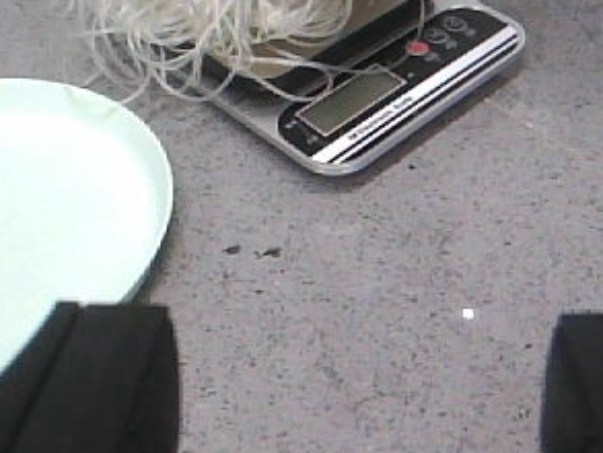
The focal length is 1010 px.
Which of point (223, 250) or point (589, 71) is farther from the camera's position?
point (589, 71)

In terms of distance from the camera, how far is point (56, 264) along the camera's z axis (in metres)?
0.435

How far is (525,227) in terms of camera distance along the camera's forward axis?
437 millimetres

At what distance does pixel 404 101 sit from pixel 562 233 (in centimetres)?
9.7

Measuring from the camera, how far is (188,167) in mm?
476

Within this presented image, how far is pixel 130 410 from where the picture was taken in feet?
0.312

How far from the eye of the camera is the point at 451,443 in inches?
14.50

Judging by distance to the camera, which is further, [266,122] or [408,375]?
[266,122]

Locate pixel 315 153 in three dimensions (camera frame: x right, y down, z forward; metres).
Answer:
(0.006, -0.032, 0.447)

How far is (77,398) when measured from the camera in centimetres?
9.6

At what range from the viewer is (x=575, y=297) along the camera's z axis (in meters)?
0.409

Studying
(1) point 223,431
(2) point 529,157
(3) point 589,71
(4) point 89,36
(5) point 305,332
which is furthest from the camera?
(4) point 89,36

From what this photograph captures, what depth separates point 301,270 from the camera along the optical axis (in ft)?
1.405

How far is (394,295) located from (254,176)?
0.314 ft

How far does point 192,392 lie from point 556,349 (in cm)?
29.4

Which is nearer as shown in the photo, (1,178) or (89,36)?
(1,178)

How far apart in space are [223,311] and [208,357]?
0.89 inches

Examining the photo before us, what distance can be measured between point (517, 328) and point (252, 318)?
0.106m

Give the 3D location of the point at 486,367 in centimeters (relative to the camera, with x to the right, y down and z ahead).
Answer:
(7.1, 5.4, 38.9)

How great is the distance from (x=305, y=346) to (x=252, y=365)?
22mm

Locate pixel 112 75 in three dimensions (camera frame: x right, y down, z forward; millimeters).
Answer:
(-99, -79, 530)

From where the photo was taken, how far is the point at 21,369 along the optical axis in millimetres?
100

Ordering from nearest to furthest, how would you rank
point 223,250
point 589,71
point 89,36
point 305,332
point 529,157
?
point 305,332
point 223,250
point 529,157
point 589,71
point 89,36
